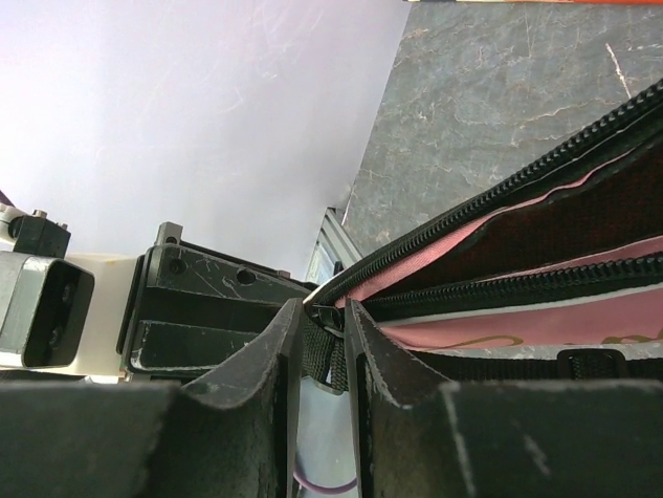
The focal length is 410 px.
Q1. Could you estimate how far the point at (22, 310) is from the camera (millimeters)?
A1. Around 147mm

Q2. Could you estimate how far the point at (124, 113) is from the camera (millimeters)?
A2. Around 619mm

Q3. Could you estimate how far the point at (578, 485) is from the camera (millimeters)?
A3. Around 29mm

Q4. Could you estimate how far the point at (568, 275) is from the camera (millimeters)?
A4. Around 102mm

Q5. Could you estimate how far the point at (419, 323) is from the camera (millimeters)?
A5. Around 137mm

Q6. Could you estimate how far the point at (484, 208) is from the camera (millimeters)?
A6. Around 109mm

